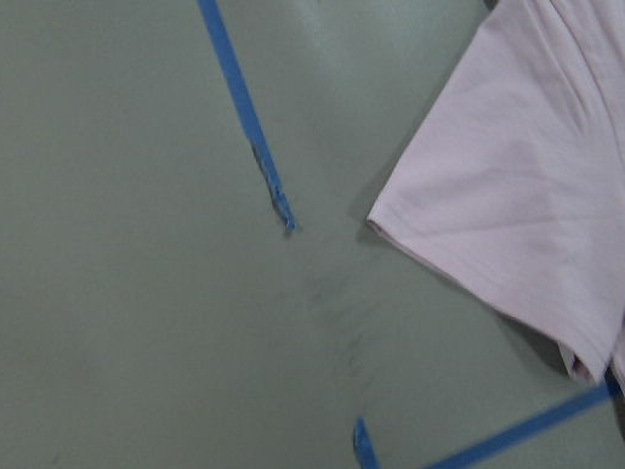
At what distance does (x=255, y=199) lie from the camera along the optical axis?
308mm

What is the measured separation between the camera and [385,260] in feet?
1.04

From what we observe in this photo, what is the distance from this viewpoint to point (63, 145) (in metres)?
0.29

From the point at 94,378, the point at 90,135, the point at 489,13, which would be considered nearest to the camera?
the point at 94,378

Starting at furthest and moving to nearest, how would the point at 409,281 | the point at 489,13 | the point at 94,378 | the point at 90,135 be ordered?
the point at 489,13, the point at 409,281, the point at 90,135, the point at 94,378

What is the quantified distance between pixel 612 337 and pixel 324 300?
0.572 ft

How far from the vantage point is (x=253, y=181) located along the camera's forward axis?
1.015 ft

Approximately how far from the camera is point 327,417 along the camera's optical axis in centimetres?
29.5

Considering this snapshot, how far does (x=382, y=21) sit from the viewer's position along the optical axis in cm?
34.3

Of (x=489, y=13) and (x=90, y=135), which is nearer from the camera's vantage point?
(x=90, y=135)

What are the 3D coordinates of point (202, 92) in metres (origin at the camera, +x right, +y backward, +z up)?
(-0.061, -0.312, 0.077)

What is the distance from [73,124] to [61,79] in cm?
2.5

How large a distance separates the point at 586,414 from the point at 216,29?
0.31 meters

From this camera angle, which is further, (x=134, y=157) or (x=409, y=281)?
(x=409, y=281)

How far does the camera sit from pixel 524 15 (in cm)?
36.5

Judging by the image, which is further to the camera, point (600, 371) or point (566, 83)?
point (566, 83)

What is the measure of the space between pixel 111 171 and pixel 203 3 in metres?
0.11

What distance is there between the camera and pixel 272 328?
0.30 m

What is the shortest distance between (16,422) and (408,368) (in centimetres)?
20.0

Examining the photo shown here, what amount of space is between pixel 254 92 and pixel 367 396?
0.585 ft

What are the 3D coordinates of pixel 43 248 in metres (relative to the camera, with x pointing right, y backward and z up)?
(-0.135, -0.281, -0.007)

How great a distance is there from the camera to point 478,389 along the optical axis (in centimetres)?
31.6

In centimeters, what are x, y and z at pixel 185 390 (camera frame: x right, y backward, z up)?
(-6.5, -28.3, -7.9)
